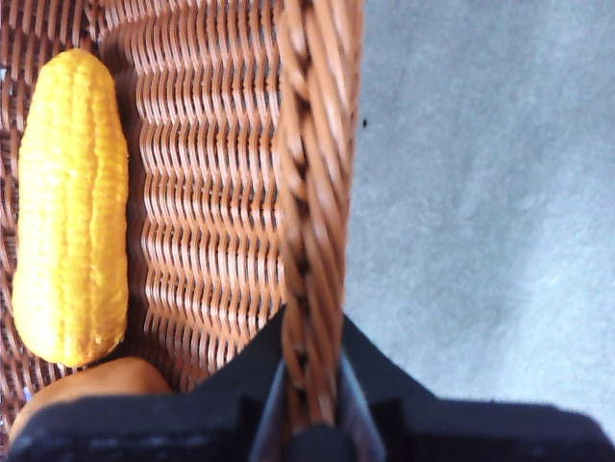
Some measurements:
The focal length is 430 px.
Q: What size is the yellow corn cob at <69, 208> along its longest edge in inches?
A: My estimate is 5.6 in.
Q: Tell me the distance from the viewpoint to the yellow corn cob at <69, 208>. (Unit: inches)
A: I'd say 7.5 in.
